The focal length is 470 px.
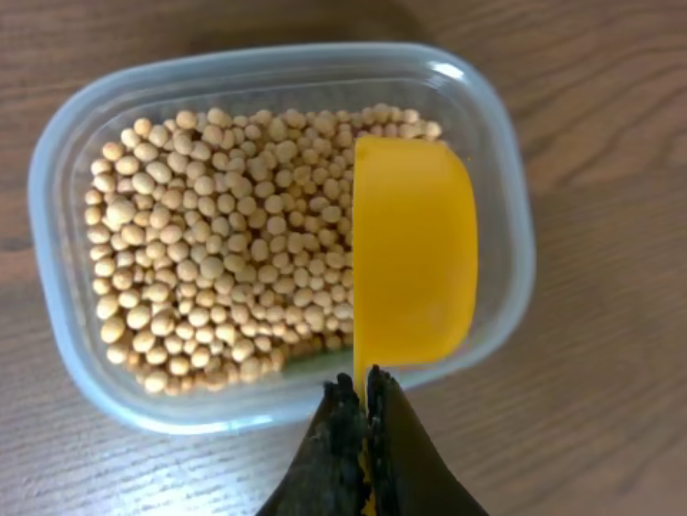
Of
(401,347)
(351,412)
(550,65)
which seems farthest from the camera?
(550,65)

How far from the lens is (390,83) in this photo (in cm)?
17.0

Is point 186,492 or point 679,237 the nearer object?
point 186,492

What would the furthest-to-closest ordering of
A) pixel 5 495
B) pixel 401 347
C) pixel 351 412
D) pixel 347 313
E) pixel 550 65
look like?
pixel 550 65 > pixel 5 495 > pixel 347 313 > pixel 401 347 > pixel 351 412

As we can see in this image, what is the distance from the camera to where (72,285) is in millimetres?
139

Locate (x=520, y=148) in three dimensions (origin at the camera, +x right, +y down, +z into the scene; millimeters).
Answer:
(97, -60, 253)

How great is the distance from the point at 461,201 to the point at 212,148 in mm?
96

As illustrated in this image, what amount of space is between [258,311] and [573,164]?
0.200m

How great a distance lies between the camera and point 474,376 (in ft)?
0.802

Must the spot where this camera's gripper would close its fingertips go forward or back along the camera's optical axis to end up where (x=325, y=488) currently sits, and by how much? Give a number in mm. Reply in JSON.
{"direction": "back", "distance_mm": 34}

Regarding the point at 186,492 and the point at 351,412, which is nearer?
the point at 351,412

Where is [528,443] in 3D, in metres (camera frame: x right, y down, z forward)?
(0.101, 0.101, 0.251)

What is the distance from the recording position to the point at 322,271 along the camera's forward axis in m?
0.170

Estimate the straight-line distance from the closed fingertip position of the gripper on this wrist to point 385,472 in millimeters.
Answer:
28

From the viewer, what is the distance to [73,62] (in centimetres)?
20.3

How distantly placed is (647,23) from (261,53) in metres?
0.256

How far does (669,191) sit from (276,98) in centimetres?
24.7

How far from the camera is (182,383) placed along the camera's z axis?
15.2cm

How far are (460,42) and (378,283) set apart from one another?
19.6cm

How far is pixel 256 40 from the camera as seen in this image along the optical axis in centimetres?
22.1

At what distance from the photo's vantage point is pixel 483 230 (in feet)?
0.594

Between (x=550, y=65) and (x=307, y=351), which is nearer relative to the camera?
(x=307, y=351)

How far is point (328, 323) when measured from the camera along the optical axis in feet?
0.561

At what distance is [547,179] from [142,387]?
225 mm

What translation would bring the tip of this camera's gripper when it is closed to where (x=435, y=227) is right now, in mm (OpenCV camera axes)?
(20, -41, 8)

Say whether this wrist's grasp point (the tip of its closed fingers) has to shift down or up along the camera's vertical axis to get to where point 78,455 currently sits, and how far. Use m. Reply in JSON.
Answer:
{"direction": "down", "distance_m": 0.051}

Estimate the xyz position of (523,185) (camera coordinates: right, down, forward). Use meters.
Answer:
(0.066, -0.026, 0.169)
